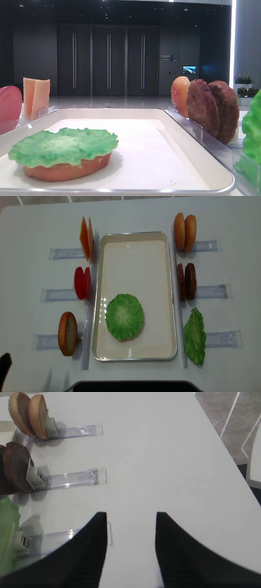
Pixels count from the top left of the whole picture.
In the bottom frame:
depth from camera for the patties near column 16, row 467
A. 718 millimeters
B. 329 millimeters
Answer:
B
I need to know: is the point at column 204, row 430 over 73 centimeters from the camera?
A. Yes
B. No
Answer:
B
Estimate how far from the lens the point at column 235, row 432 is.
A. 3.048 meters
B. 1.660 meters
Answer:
B
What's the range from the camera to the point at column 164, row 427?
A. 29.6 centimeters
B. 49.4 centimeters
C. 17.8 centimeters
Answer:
B
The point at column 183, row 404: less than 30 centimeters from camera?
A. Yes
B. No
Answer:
B
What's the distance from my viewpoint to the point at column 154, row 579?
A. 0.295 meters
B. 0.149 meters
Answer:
A
